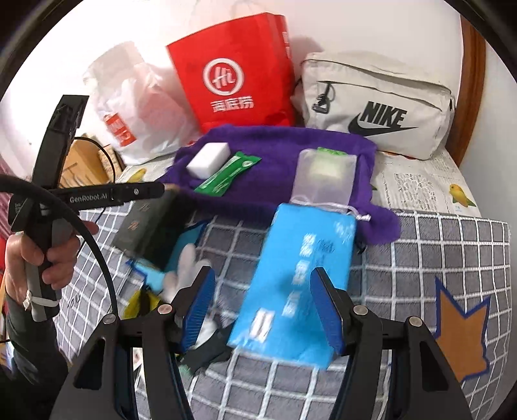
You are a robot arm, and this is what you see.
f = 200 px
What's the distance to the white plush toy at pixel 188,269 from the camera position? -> Approximately 222 millimetres.
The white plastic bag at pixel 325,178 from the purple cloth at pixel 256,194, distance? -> The distance is about 108 millimetres.
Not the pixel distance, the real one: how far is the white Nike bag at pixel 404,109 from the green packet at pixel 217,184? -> That's roughly 373 millimetres.
